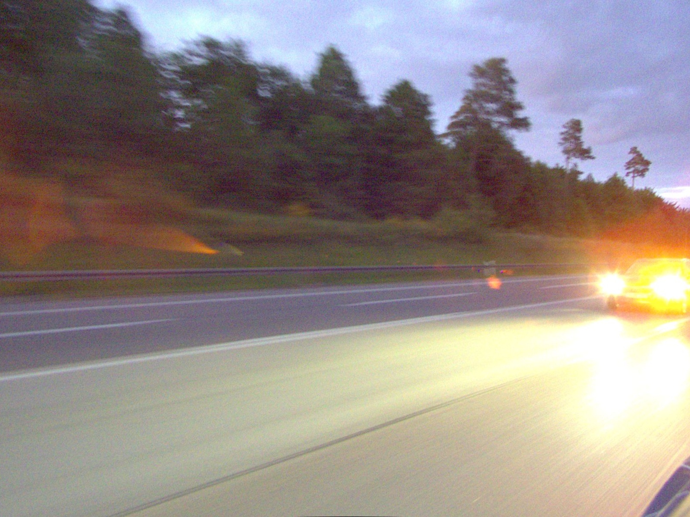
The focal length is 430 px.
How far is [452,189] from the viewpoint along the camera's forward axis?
50.2m

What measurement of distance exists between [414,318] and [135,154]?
89.0ft

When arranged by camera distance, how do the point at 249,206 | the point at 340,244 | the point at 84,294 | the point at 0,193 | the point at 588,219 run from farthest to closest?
the point at 588,219 → the point at 249,206 → the point at 340,244 → the point at 0,193 → the point at 84,294

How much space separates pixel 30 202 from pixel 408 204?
3364 centimetres

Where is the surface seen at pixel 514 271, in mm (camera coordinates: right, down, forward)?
(12287, 895, 30841)

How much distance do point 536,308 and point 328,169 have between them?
3008 centimetres

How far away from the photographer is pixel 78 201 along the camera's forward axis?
21673 millimetres

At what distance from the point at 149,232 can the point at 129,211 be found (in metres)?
1.54

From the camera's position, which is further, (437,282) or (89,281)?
(437,282)

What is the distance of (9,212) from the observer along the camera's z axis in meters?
18.0

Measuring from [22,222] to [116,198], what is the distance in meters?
3.91

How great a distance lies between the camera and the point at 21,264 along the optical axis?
1674 cm

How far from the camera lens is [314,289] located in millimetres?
18295

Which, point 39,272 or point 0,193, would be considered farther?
point 0,193

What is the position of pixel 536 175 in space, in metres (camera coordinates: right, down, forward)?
(31.61, -13.20, 70.03)

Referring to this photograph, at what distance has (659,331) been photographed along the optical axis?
823 cm

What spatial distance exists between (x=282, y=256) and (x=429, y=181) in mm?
27950

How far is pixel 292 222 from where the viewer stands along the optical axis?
27599 millimetres

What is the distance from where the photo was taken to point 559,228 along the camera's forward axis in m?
72.1

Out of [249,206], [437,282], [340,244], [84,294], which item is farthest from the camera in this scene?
[249,206]

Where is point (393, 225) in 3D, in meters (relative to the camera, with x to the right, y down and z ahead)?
(3.76, -2.41, 32.90)

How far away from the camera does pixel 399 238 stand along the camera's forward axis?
32.0m

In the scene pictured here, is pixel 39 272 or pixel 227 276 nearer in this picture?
pixel 39 272
